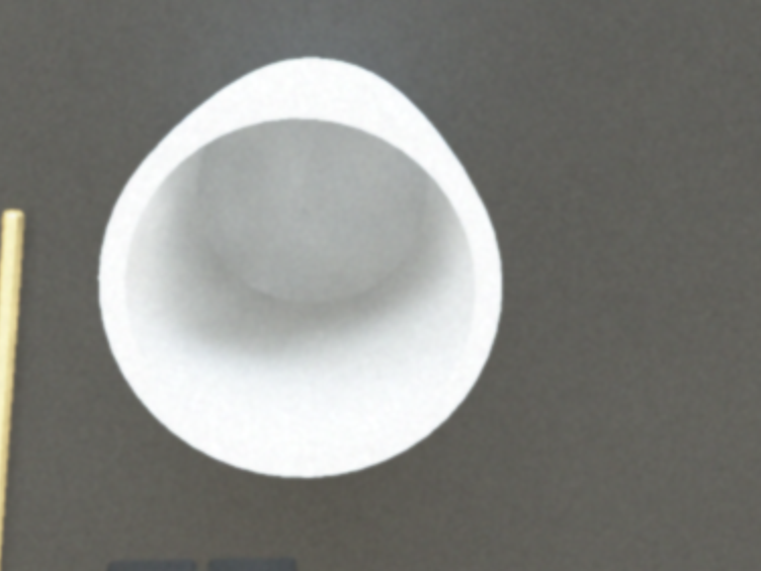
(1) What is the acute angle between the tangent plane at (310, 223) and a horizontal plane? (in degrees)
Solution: 0
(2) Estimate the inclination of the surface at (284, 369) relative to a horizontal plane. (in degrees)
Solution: 87
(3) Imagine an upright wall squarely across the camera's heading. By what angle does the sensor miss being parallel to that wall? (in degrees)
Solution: 73
